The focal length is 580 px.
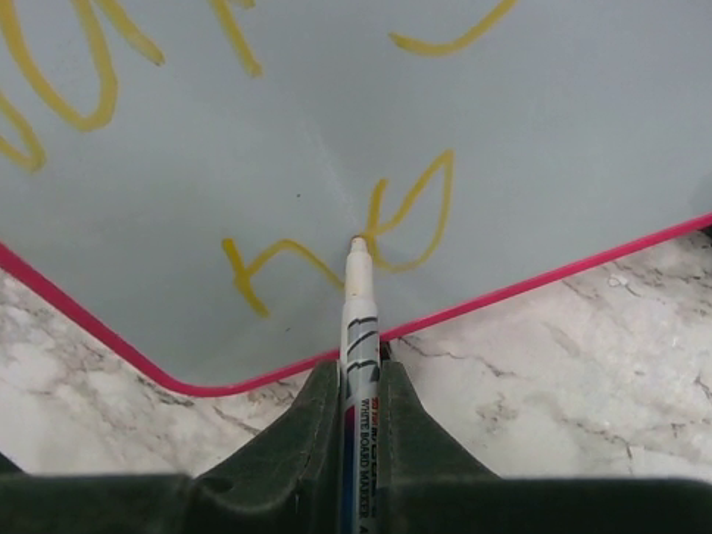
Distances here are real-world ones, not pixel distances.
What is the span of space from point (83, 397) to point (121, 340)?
0.09 metres

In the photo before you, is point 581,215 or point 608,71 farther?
point 581,215

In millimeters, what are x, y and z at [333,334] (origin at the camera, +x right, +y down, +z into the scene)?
(-9, 26, 222)

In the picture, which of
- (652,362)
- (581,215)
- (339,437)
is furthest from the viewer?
(652,362)

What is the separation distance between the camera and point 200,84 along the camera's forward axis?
0.14 m

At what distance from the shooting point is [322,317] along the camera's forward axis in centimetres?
21.3

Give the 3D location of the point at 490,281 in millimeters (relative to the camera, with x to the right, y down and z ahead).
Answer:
(51, 6, 214)

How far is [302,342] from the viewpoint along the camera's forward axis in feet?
0.73

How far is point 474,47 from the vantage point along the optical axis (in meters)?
0.14

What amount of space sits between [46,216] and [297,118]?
0.07 m

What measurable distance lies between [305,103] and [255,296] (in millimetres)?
74

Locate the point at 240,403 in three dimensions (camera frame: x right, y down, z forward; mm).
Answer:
(-51, 60, 255)

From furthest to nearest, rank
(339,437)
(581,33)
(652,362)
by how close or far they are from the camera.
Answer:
1. (652,362)
2. (581,33)
3. (339,437)

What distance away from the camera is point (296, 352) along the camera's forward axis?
0.742 ft

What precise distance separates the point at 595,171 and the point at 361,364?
0.10 metres

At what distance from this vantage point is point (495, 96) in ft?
0.51

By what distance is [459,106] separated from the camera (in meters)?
0.16

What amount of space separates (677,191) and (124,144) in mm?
176

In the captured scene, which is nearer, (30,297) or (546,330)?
(546,330)

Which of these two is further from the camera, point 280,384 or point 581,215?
point 280,384

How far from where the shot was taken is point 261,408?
0.25 m

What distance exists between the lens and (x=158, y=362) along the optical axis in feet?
0.70

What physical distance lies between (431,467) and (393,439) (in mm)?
14
